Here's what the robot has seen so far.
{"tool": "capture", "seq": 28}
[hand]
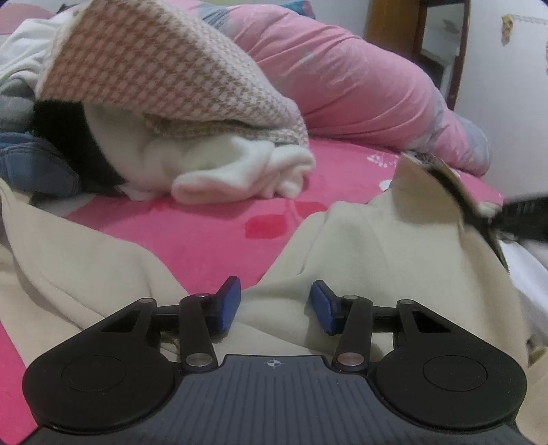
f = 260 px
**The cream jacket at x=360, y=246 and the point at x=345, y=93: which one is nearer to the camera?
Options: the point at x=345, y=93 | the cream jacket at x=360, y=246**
the cream jacket at x=360, y=246

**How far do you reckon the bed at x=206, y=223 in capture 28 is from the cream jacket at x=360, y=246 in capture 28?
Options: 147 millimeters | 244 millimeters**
147 millimeters

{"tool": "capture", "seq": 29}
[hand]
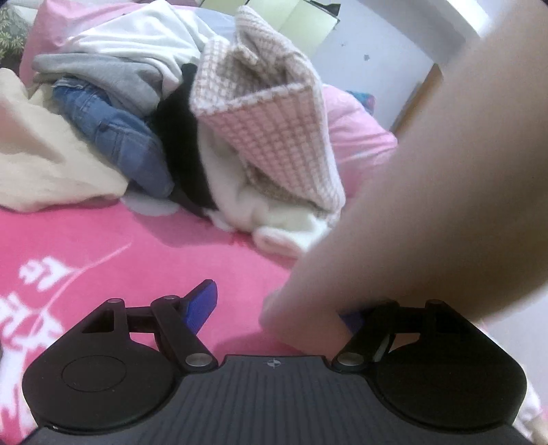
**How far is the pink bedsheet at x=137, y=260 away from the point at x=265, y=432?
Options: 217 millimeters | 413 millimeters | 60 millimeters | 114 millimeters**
217 millimeters

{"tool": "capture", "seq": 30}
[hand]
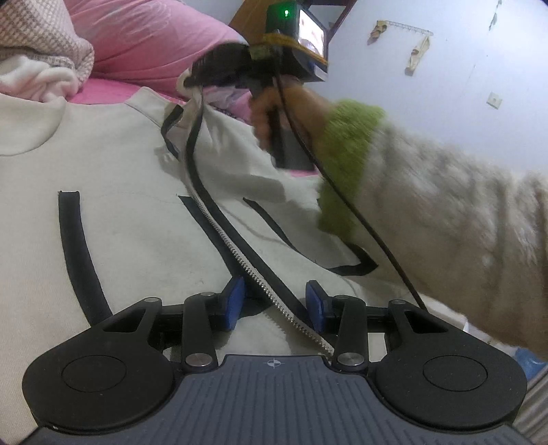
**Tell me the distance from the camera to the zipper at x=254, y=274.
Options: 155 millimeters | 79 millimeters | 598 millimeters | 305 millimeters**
155 millimeters

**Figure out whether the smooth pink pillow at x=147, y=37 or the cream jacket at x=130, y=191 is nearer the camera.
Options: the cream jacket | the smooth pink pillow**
the cream jacket

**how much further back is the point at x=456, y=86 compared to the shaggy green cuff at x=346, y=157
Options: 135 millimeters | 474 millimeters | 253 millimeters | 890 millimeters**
890 millimeters

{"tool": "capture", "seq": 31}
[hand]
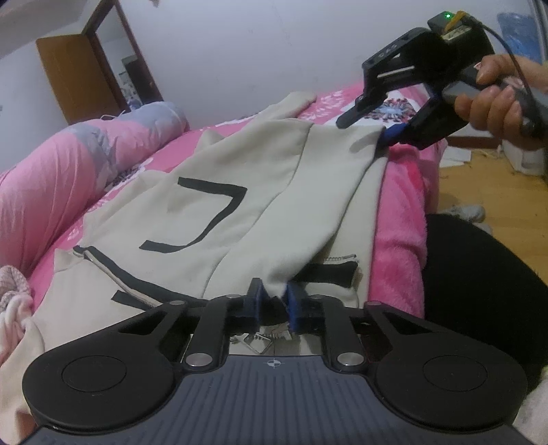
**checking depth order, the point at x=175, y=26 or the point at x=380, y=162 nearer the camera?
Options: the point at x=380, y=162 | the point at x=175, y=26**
the point at x=380, y=162

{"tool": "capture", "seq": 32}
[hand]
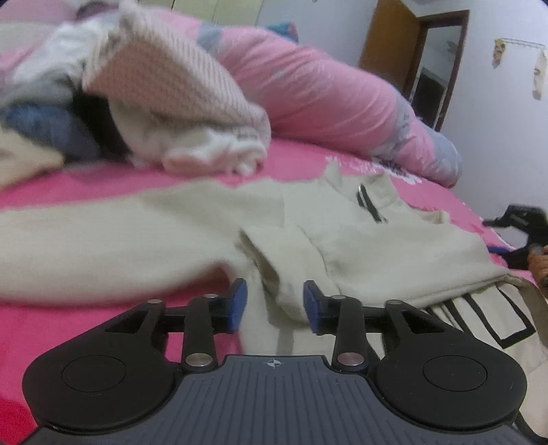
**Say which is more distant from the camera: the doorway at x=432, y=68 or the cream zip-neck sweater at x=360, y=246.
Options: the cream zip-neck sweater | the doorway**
the doorway

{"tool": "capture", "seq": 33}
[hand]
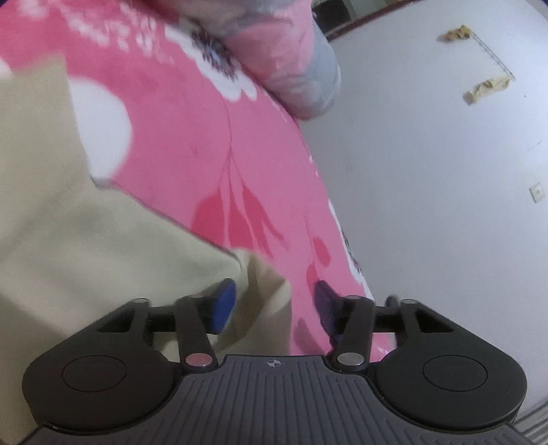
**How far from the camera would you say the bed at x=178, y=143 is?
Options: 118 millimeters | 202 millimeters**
202 millimeters

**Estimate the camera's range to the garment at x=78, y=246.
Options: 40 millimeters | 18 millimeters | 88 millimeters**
88 millimeters

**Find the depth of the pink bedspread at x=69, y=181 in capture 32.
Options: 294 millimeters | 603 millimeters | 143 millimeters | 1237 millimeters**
294 millimeters

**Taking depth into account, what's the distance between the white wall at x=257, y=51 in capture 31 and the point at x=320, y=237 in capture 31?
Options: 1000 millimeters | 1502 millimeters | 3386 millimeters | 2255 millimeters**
1502 millimeters

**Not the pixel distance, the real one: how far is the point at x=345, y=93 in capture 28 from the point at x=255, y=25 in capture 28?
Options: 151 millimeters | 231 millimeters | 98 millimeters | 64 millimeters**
231 millimeters

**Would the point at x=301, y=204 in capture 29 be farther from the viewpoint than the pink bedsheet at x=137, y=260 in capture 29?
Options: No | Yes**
Yes

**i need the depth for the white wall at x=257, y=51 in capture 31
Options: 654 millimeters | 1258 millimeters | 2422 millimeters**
1258 millimeters

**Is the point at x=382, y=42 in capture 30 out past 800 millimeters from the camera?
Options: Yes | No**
Yes

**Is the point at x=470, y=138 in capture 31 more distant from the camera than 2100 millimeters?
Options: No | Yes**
No

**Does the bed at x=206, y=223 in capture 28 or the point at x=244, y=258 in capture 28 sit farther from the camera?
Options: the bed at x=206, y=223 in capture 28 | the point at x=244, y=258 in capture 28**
the bed at x=206, y=223 in capture 28

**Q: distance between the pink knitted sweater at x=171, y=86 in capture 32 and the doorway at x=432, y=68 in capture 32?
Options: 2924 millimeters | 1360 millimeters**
2924 millimeters

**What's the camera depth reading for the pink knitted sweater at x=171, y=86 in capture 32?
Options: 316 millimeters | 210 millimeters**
316 millimeters

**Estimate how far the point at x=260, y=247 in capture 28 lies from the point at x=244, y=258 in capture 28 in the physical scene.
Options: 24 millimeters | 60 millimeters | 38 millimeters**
24 millimeters

